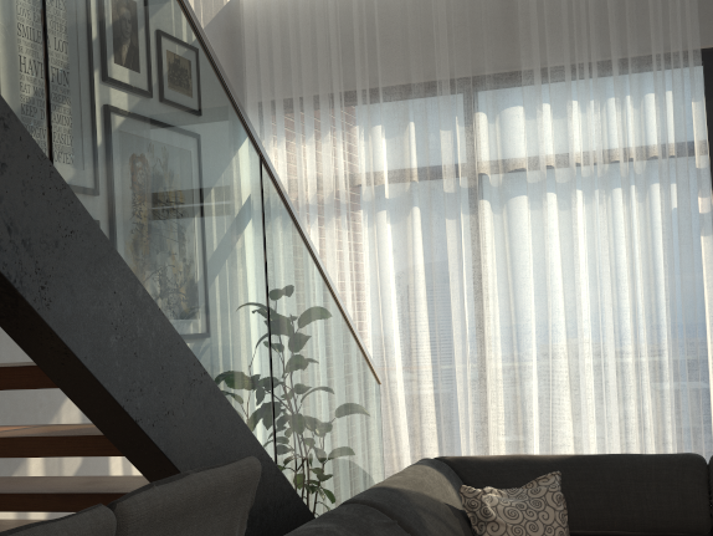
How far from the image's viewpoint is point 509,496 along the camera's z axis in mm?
3597

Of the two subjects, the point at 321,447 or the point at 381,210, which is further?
the point at 381,210

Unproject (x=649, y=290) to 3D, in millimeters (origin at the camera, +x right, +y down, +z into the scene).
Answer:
(1375, 106, 5183)

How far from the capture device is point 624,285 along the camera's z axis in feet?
17.5

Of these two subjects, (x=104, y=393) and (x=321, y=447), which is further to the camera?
(x=321, y=447)

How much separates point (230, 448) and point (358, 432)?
1.16 metres

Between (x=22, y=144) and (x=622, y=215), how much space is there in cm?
389

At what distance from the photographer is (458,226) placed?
5457mm

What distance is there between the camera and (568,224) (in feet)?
17.4

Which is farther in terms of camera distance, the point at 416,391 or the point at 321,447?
the point at 416,391

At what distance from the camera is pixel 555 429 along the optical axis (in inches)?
213

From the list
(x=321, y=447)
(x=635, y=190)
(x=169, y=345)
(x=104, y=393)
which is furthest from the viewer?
(x=635, y=190)

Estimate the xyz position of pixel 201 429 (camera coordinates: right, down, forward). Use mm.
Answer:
(-359, 375, 2546)

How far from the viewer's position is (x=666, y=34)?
210 inches

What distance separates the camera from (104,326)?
2170mm

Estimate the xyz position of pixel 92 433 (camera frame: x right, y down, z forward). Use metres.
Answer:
(-0.62, 0.39, 2.58)

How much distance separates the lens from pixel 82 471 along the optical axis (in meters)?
4.24

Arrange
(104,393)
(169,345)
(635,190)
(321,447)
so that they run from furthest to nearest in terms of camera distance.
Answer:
1. (635,190)
2. (321,447)
3. (169,345)
4. (104,393)

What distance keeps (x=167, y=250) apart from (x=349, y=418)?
137cm

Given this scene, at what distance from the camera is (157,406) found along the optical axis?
2.35m

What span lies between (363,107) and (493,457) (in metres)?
2.29

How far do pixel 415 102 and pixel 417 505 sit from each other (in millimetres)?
2737

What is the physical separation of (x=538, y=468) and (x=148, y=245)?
1886 mm
